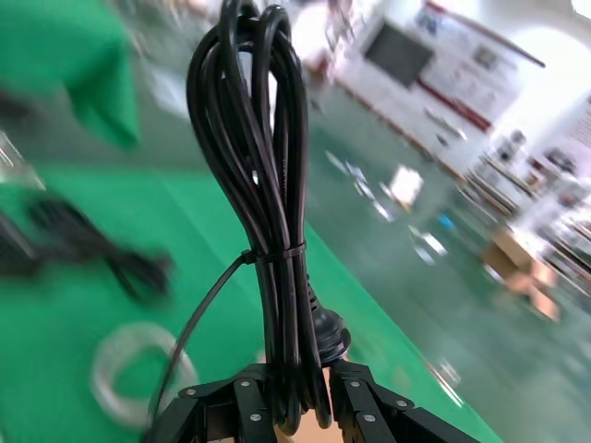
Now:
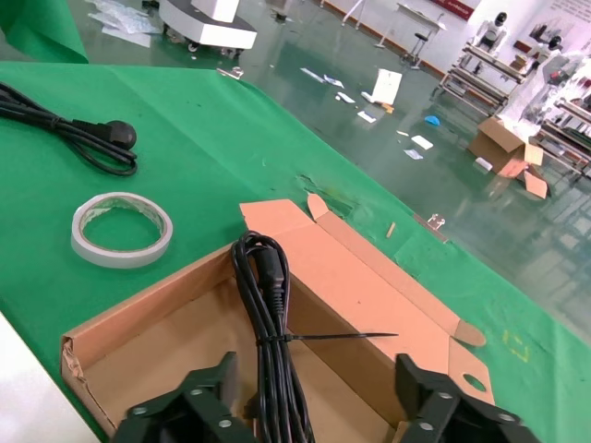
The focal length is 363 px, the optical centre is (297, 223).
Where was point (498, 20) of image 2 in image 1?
[514, 137]
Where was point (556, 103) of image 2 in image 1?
[564, 222]
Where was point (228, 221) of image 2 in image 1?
[245, 363]
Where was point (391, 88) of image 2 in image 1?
[411, 187]
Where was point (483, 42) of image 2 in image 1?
[499, 154]
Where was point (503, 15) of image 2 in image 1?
[519, 133]
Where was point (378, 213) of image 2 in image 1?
[387, 357]
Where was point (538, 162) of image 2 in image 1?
[545, 279]
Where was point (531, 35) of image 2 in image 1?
[543, 154]
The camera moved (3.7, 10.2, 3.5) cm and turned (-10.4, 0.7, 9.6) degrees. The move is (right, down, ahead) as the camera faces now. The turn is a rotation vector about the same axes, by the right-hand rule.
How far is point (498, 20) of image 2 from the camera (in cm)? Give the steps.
Match in image 1: (514, 137)
Lens distortion: small
With the camera's turn undone = (514, 137) rotated by (10.4, -0.7, -9.6) degrees = (499, 27)
Disparity in y = 27 - 20 = 7 px, too small to triangulate
Estimated depth ≈ 584.1 cm
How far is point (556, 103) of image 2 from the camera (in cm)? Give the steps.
Match in image 1: (564, 222)
Lens distortion: small
With the camera's turn undone = (564, 222) rotated by (10.4, -0.7, -9.6) degrees = (555, 110)
Disparity in y = 110 - 103 = 7 px, too small to triangulate
Estimated depth ≈ 486.0 cm
